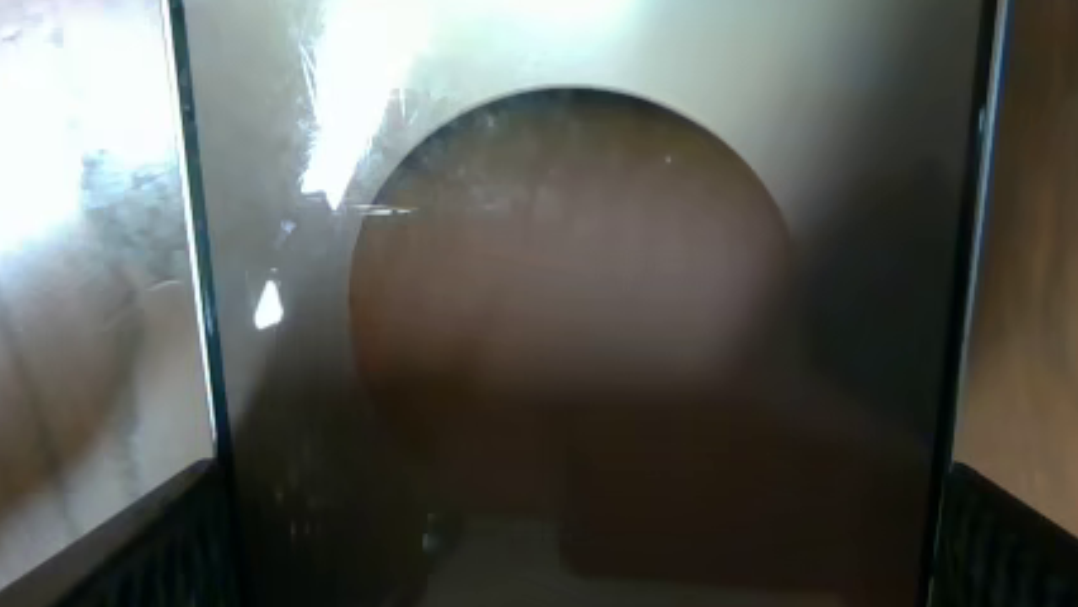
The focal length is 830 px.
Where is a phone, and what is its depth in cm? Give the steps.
Location: (585, 6)
Endpoints: (191, 218), (978, 218)
Size in the image = 978 - 191 = 787 px
Physical size ≈ 8.1 cm
Depth = focal length * physical size / size in the image = 830 * 8.1 / 787 = 8.5 cm
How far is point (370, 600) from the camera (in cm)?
9.3
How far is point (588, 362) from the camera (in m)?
0.09
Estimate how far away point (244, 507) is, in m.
0.09
